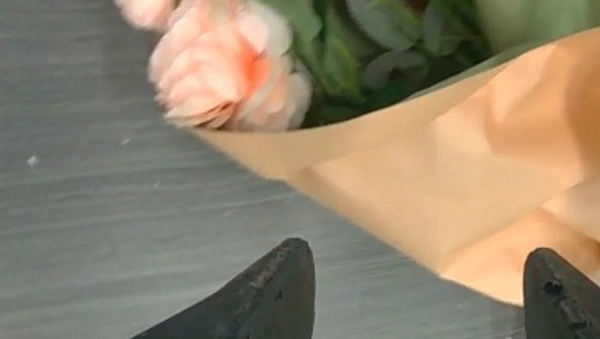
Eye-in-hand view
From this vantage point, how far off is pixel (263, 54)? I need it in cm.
About 27.0 centimetres
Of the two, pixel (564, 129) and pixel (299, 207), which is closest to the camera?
Pixel (564, 129)
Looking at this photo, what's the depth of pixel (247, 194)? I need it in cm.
About 32.9 centimetres
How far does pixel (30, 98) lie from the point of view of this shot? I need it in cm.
About 31.0 centimetres
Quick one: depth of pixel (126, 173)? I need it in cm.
About 31.9 centimetres
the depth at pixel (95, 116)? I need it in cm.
About 31.5 centimetres
